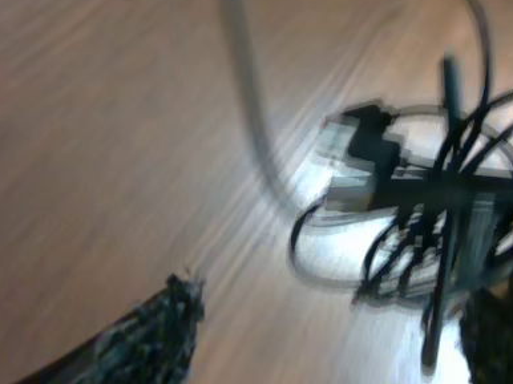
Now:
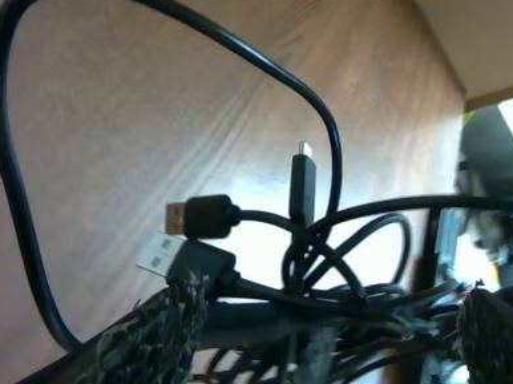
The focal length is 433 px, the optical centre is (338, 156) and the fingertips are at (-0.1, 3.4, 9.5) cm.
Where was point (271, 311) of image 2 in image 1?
[438, 182]
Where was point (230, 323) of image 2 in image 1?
[404, 190]
